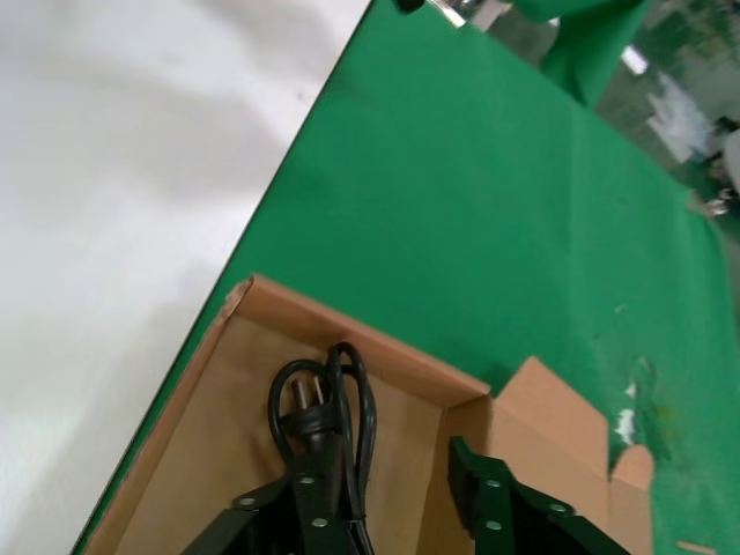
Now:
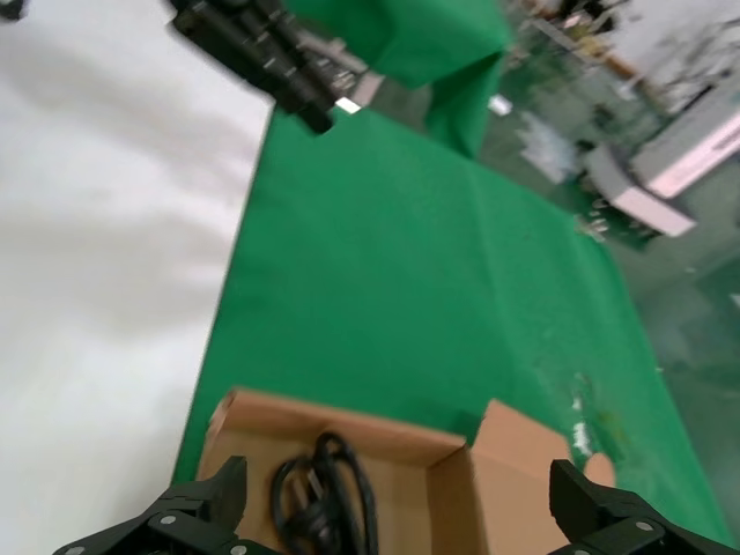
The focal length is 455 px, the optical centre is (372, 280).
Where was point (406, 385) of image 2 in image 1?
[443, 321]
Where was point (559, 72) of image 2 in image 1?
[721, 34]
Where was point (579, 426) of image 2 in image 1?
[627, 412]
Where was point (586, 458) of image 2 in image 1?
[625, 447]
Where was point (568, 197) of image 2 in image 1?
[689, 177]
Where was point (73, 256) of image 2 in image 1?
[130, 112]
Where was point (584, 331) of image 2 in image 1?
[663, 316]
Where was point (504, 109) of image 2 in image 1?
[640, 67]
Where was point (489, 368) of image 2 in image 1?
[541, 327]
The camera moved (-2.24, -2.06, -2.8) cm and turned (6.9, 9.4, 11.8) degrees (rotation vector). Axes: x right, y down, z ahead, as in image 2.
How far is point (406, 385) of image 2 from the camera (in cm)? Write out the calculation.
In image 1: (443, 321)
Lens distortion: small
Corrected for the turn = (443, 321) rotated by (-6.9, -9.4, -11.8) degrees = (381, 368)
Disparity in x = 381 - 406 = -25 px
Pixels from centre = 381 - 372 = 9 px
Depth = (focal length * move right - pixels from centre * move ahead) / disparity = (455 * (-2.24) - 9 * (-2.8)) / (-25) = (-1019.2 - (-25.2)) / (-25) = -994 / (-25) = 39.8 cm
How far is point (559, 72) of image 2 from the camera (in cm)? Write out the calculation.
In image 1: (721, 34)
Lens distortion: small
Corrected for the turn = (721, 34) rotated by (-6.9, -9.4, -11.8) degrees = (557, 70)
Disparity in x = 557 - 559 = -2 px, too small to triangulate
Estimated depth: about 468.1 cm
